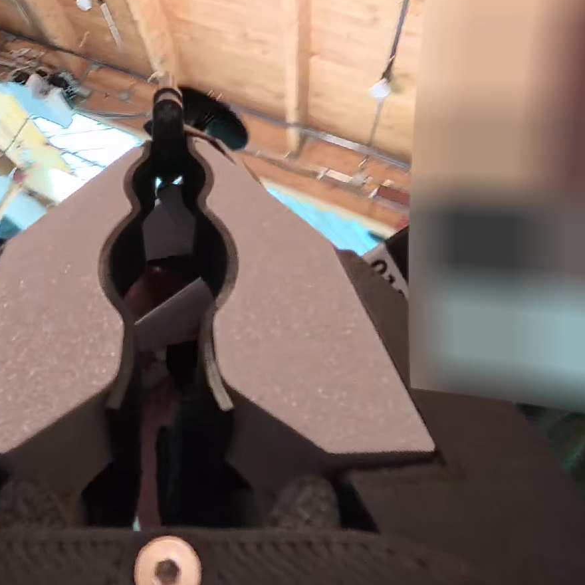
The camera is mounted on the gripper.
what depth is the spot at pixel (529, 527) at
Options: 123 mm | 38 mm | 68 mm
68 mm
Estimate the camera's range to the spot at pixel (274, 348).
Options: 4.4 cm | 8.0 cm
8.0 cm
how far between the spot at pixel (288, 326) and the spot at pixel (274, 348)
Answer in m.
0.005 m.
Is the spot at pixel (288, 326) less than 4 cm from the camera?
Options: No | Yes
No
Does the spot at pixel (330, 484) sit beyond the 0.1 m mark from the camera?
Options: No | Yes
No
